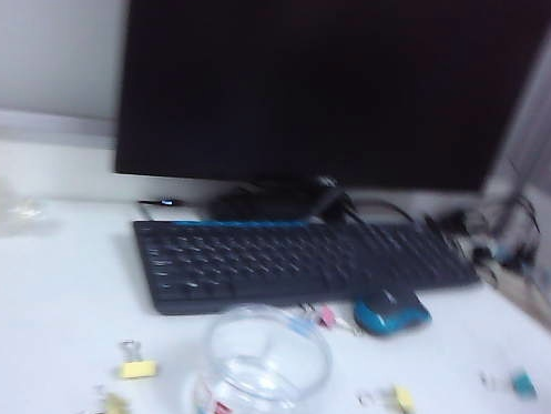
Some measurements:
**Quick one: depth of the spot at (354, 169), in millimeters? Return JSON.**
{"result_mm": 683}

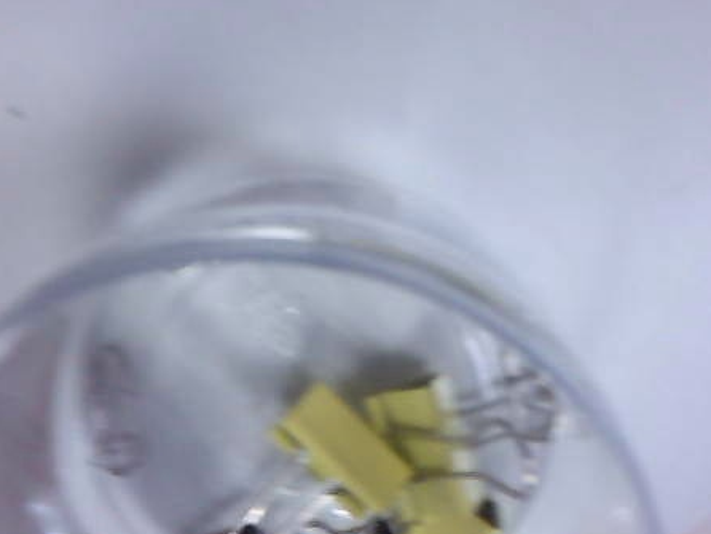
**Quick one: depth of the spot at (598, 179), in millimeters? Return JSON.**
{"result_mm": 138}

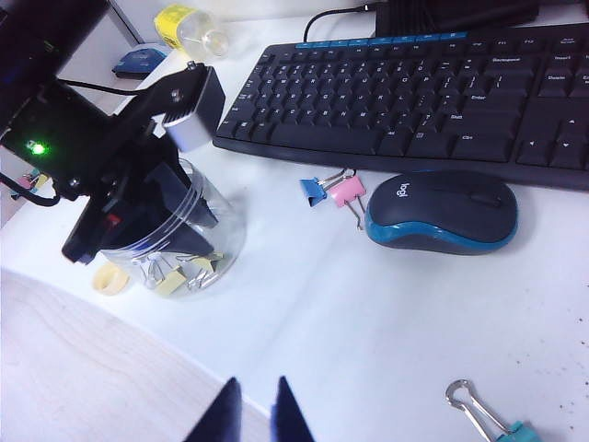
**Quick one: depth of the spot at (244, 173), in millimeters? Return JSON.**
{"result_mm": 422}

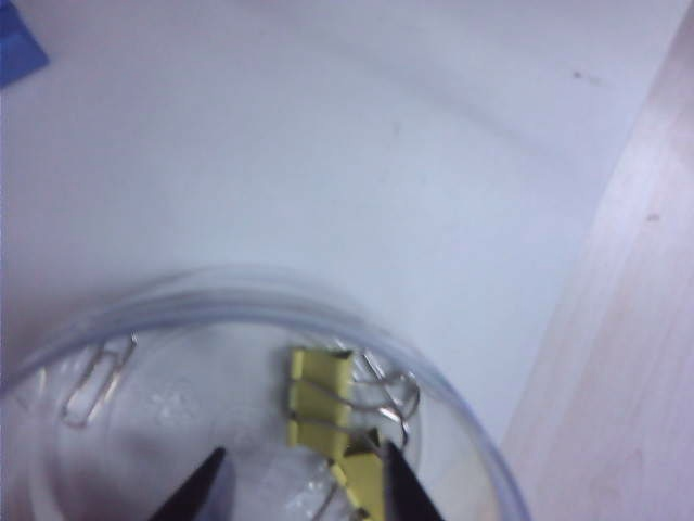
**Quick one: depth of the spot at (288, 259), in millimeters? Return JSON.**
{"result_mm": 133}

